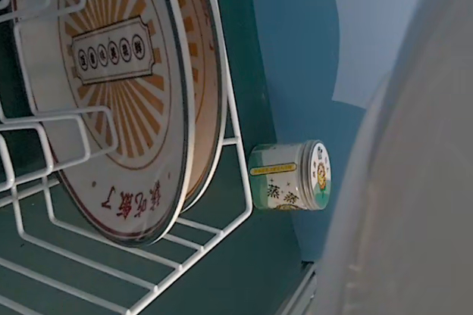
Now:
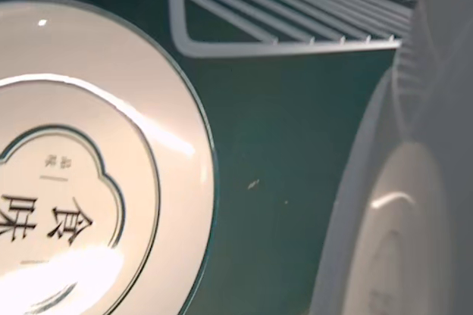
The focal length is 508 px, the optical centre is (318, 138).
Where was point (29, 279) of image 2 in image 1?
out of view
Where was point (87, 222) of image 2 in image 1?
out of view
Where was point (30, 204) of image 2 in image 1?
out of view
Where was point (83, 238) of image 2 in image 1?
out of view
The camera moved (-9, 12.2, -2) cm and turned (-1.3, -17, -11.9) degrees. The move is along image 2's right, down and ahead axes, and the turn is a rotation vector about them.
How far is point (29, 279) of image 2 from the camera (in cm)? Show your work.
Same point in image 1: out of view, so can't triangulate
Depth by eye ~ 25.3 cm
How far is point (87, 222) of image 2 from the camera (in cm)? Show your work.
Same point in image 1: out of view, so can't triangulate
Depth by eye ~ 27.3 cm
